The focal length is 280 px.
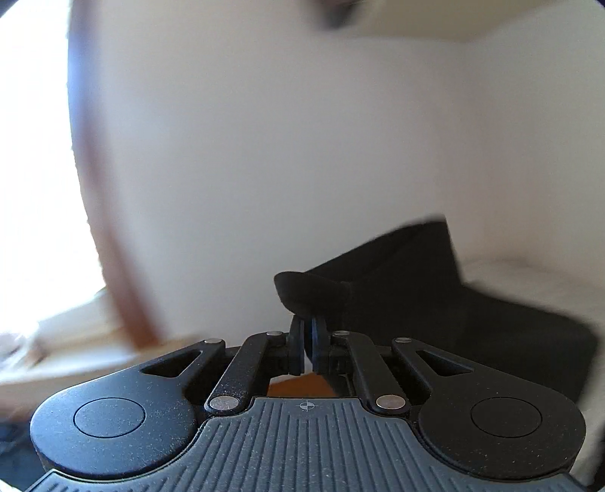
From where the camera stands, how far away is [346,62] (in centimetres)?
32.9

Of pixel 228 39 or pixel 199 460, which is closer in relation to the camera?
pixel 199 460

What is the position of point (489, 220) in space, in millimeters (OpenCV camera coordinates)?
(303, -59, 409)

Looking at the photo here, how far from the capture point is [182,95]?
0.306 meters

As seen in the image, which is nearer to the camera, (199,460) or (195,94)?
(199,460)

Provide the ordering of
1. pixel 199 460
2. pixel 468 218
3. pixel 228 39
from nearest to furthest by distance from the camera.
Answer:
pixel 199 460, pixel 228 39, pixel 468 218

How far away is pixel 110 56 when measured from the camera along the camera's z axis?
26.5cm

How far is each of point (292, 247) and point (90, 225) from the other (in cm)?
29.8

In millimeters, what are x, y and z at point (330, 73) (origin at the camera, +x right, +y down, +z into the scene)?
(28, -248, 330)

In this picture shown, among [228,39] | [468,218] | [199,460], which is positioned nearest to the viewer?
[199,460]

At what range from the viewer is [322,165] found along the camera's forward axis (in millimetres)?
360

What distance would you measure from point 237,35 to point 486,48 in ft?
1.254

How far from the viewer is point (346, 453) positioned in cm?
4.6

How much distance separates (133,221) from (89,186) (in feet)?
0.304

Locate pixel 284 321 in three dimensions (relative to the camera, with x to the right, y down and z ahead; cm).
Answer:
(-3.7, 9.5, 39.6)

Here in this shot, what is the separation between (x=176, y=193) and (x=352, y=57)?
12.17 inches

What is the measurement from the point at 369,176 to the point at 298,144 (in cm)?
10.7

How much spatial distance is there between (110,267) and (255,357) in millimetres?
366

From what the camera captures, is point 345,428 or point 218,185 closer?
point 345,428

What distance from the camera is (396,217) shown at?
0.388 m

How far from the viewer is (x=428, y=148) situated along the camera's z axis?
1.223 feet

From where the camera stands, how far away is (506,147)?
13.78 inches

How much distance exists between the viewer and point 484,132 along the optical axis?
1.231ft
